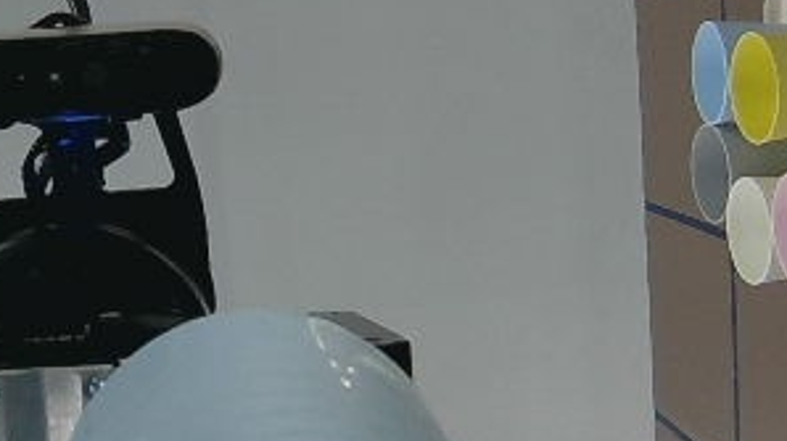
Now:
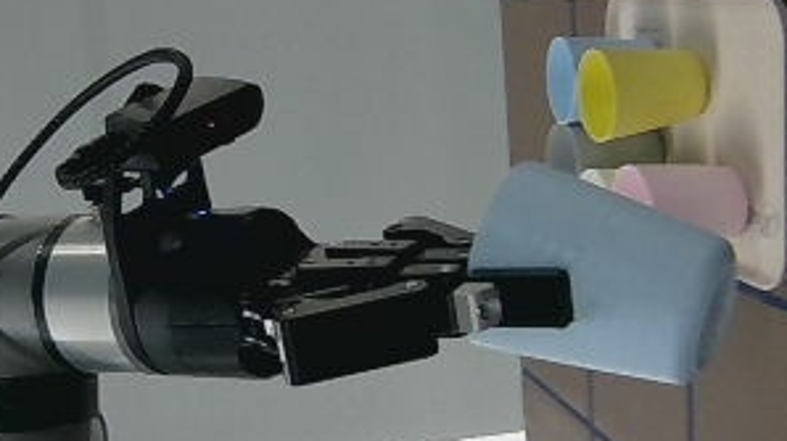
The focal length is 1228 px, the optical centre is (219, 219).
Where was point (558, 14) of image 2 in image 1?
[706, 4]
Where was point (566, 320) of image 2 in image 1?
moved
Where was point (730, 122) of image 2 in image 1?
out of view
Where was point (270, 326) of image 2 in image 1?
moved
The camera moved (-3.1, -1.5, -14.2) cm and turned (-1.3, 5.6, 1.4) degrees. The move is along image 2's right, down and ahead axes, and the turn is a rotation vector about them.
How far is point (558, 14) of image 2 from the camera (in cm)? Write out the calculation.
In image 1: (706, 4)
Lens distortion: small
Corrected for the turn = (706, 4) rotated by (1.3, -5.6, -1.4) degrees = (568, -27)
Disparity in y = -27 - 14 = -41 px
Pixels from centre = -27 - 219 = -246 px
Depth = (focal length * move down - pixels from centre * move ahead) / disparity = (1228 * (-1.5) - (-246) * (-14.2)) / (-41) = (-1842 - 3493.2) / (-41) = -5335.2 / (-41) = 130.1 cm
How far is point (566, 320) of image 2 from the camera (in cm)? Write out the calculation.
In image 1: it moved, so can't triangulate
Depth ≈ 42.7 cm
